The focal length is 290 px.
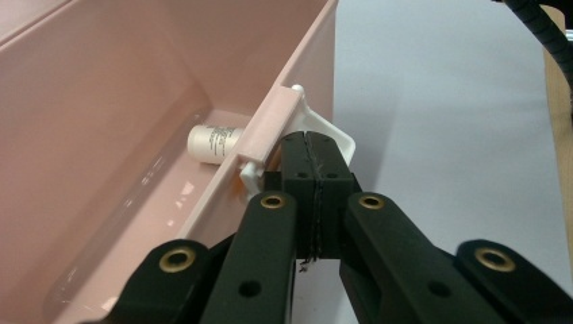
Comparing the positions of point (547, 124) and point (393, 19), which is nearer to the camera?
point (547, 124)

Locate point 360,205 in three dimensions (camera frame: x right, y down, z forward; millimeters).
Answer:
(18, 11, 73)

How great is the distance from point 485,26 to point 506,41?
0.105ft

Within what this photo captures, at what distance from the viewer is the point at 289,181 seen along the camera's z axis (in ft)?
0.27

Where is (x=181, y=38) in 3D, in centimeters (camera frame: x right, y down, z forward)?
(-8.5, -10.0, 23.5)

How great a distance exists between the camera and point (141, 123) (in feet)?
0.80

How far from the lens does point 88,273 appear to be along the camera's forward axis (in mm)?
207

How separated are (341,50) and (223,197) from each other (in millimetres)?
280

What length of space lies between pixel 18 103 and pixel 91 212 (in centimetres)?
9.0

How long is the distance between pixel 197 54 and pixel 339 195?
0.21 metres

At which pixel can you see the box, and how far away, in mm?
(135,168), 247 mm

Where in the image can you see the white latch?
[334, 135]

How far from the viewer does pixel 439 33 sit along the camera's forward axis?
1.057 ft

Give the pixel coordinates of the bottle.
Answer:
(212, 143)

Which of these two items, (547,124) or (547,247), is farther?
(547,124)

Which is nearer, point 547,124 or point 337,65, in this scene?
point 547,124

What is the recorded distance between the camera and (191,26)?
0.22m

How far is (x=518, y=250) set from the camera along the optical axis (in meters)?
0.18

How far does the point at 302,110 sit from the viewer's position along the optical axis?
118 mm

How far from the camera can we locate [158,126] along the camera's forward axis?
261 mm
